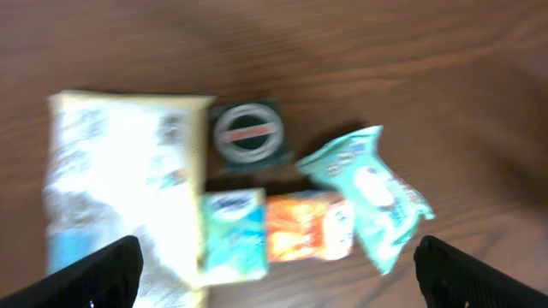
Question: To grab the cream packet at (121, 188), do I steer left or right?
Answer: left

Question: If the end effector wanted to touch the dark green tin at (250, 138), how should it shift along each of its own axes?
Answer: left by 2.3cm; down by 2.6cm; forward by 16.4cm

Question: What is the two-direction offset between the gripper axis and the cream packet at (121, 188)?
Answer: left by 12.3cm; down by 4.9cm

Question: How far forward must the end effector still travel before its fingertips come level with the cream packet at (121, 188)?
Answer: 11.4cm

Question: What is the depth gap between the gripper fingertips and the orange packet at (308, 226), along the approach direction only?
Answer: 11.1cm

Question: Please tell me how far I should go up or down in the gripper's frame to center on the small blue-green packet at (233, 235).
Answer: down by 8.9cm

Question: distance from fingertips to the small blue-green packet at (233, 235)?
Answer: 14.2cm

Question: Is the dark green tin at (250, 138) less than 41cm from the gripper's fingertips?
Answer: yes

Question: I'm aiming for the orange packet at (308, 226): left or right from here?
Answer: right

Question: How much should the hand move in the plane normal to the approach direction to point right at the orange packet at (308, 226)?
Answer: right by 2.7cm; down by 8.4cm

